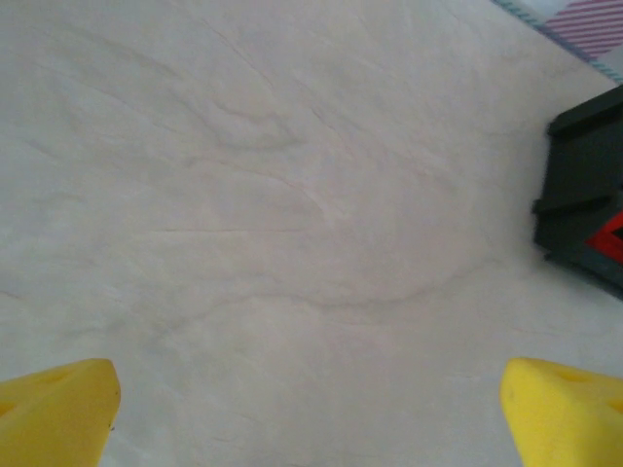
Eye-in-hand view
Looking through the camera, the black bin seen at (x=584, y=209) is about 315 mm away.
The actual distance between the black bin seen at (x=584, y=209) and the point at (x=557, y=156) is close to 79 mm.
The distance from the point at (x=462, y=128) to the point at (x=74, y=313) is 338 mm.
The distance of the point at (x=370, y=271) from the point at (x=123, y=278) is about 171 mm.
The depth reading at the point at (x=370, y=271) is 290 mm.
